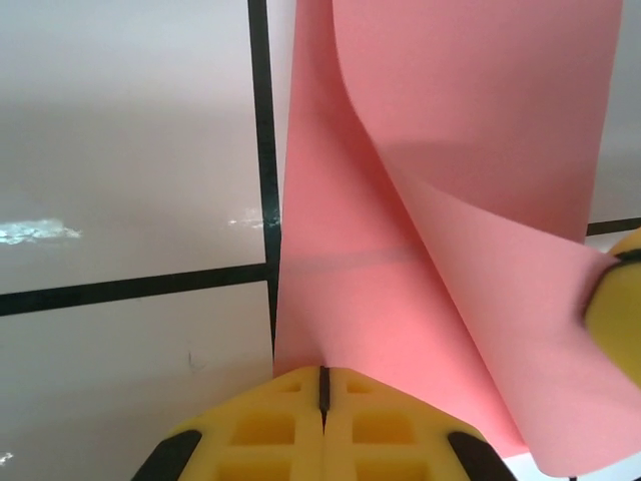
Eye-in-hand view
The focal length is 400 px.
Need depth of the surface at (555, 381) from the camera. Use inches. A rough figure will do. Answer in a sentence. From the lens, the surface at (555, 381) is about 3 inches away.
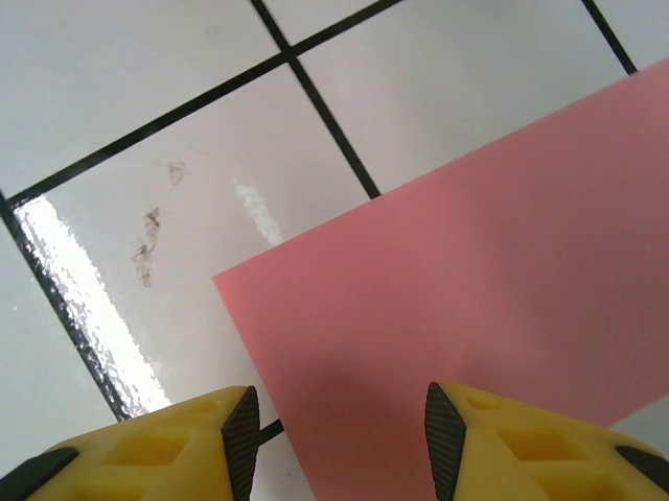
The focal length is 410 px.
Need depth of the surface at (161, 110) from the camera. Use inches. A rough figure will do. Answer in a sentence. From the lens, the surface at (161, 110) is about 5 inches away.
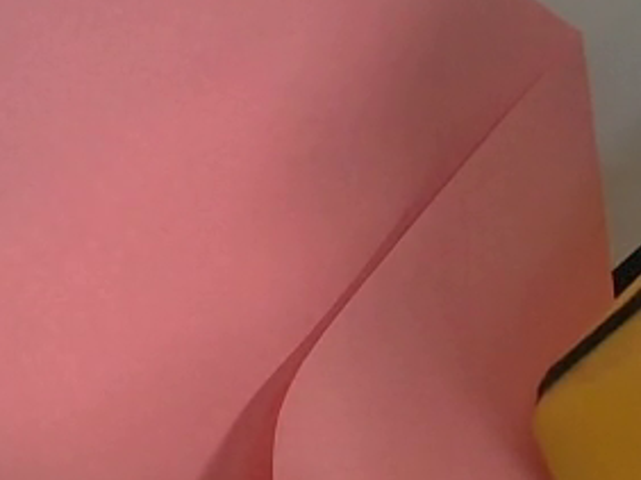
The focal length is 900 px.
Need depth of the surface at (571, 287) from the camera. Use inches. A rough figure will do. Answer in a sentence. From the lens, the surface at (571, 287) is about 5 inches away.
